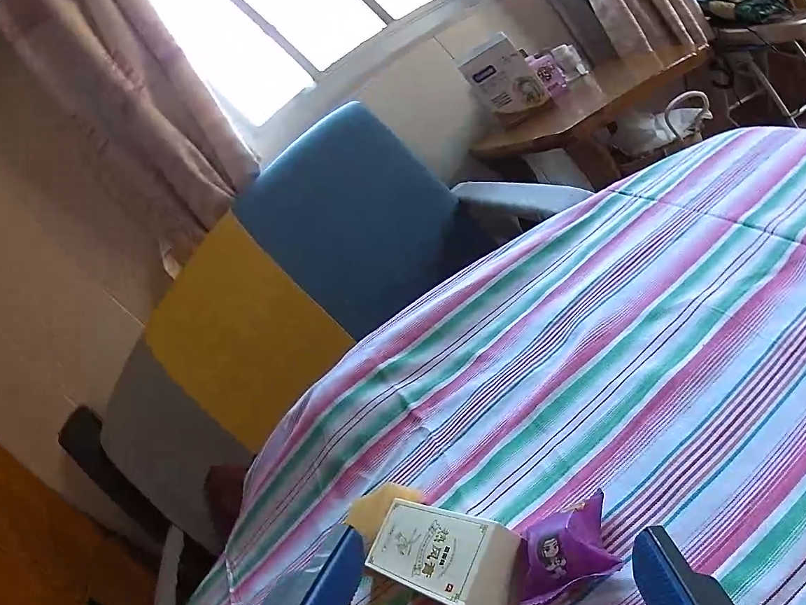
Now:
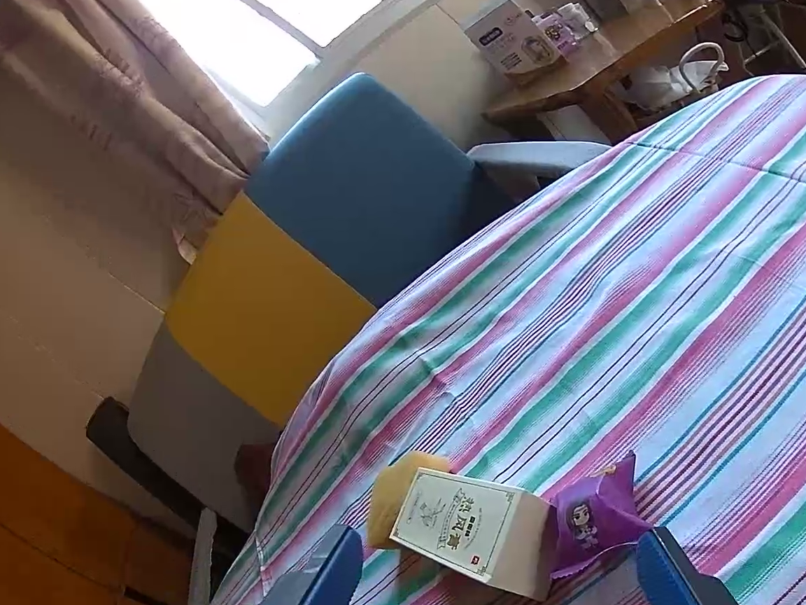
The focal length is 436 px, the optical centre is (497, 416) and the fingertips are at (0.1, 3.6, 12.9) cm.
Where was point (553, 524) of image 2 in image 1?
[523, 556]
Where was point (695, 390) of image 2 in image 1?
[662, 433]
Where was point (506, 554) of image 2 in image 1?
[479, 582]
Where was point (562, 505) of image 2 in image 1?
[533, 538]
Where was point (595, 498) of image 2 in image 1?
[564, 532]
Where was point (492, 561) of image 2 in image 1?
[466, 589]
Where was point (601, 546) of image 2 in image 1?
[569, 577]
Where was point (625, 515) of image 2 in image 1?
[592, 548]
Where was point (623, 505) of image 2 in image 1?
[591, 539]
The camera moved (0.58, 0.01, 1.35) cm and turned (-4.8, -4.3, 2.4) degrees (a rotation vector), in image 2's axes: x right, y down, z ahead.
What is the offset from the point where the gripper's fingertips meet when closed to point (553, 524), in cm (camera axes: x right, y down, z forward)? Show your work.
Same point in image 1: (523, 556)
Lens distortion: small
Corrected for the turn = (523, 556) rotated by (4.8, 4.3, -2.4) degrees = (560, 516)
Shift in y = 516 − 524 = -8 px, too small to triangulate
Depth by eye ≈ 23.5 cm
Right of the camera ≈ 3.1 cm
Down from the camera ≈ 6.0 cm
From the fingertips = (right, down, depth) − fingertips = (3.1, 6.0, 23.5) − (0.1, 3.6, 12.9) = (3.0, 2.4, 10.6) cm
Between the fingers? no
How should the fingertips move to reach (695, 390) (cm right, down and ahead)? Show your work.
Same point in image 1: (662, 433)
Lens distortion: small
Corrected for the turn = (662, 433) rotated by (4.8, 4.3, -2.4) degrees = (701, 389)
Shift in x = 701 − 695 = 6 px, too small to triangulate
Depth by eye ≈ 23.9 cm
Right of the camera ≈ 11.8 cm
Down from the camera ≈ -1.6 cm
From the fingertips = (right, down, depth) − fingertips = (11.8, -1.6, 23.9) − (0.1, 3.6, 12.9) = (11.7, -5.2, 11.0) cm
Between the fingers? no
